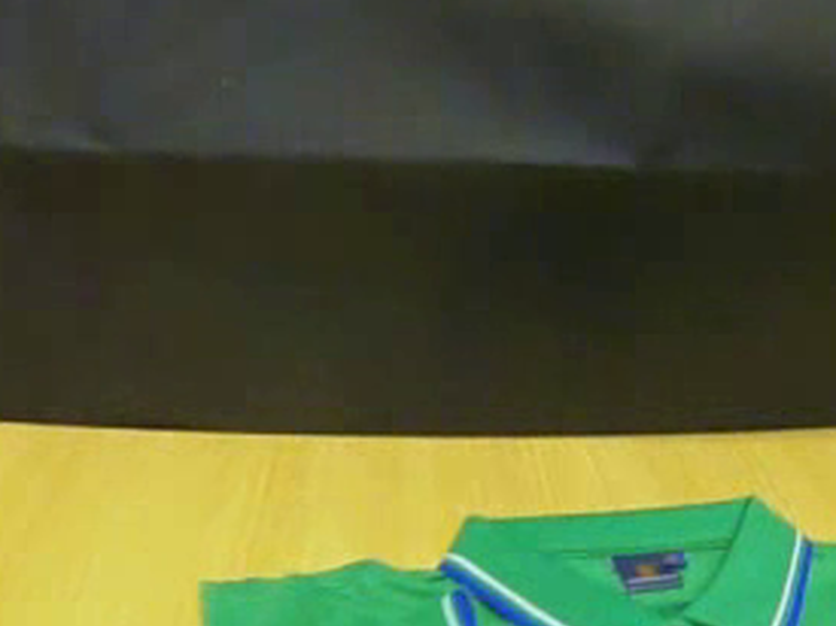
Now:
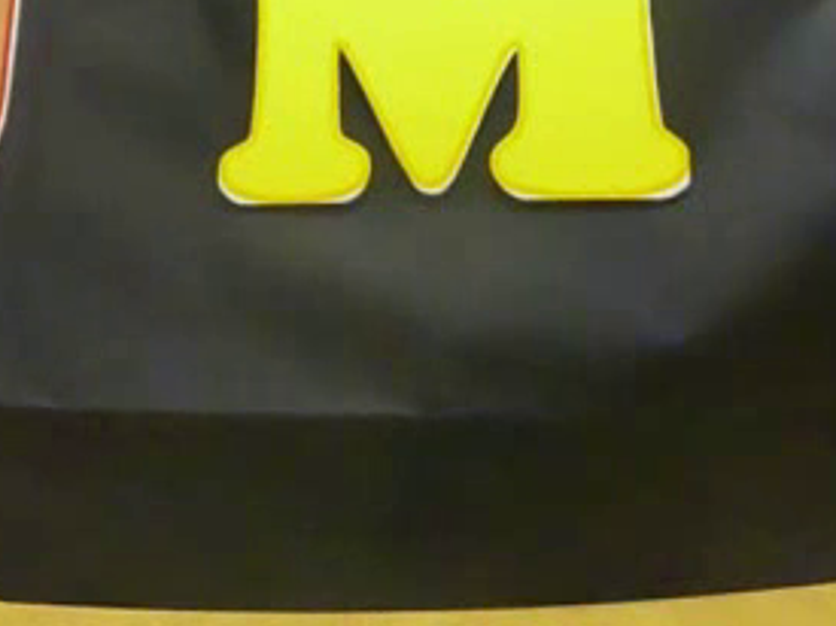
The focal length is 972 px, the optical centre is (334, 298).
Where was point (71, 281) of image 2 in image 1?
out of view
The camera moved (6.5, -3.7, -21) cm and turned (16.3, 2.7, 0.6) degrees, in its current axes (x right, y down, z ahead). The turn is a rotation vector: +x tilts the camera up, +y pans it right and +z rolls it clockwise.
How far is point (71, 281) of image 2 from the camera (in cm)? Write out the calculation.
Same point in image 1: out of view, so can't triangulate
Depth ≈ 67.4 cm
